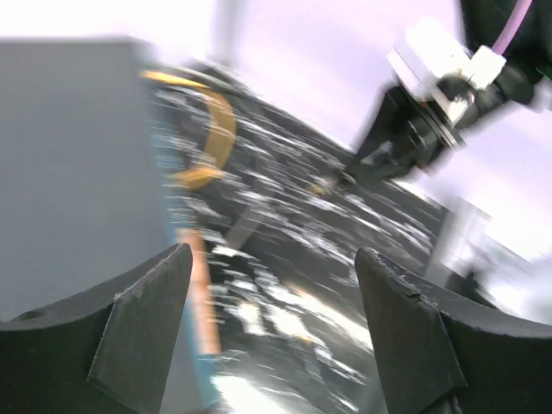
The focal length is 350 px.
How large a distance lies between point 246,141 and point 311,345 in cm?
46.4

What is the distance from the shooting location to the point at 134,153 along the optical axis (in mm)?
346

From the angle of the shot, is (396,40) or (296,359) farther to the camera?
(396,40)

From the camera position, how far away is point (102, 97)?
38.7 cm

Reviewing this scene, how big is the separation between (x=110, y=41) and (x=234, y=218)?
36.3 centimetres

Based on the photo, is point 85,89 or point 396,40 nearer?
point 85,89

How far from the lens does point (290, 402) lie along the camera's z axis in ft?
1.77

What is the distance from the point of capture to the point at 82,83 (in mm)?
397

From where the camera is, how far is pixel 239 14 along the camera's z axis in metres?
0.86

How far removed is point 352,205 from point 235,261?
29.2 centimetres

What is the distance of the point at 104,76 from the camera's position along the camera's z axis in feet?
1.35

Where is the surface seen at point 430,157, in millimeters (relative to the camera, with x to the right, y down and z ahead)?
(139, -45, 315)

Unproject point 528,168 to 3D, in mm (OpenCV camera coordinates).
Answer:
(520, -80, 715)

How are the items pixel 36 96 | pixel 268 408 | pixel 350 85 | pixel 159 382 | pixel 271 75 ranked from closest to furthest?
pixel 159 382 → pixel 36 96 → pixel 268 408 → pixel 350 85 → pixel 271 75

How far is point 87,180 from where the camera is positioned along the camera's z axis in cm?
31.7

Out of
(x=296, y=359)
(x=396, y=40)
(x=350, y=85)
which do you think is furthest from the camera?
(x=350, y=85)

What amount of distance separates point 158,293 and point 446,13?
2.351ft

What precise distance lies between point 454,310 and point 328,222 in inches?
26.18

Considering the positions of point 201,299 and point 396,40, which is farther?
point 396,40

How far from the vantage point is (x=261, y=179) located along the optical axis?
0.76 meters

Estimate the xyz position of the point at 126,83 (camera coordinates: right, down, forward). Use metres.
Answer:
(-0.174, -0.144, 0.409)

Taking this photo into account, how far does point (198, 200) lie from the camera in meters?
0.70

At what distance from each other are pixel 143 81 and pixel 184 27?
1.387 feet
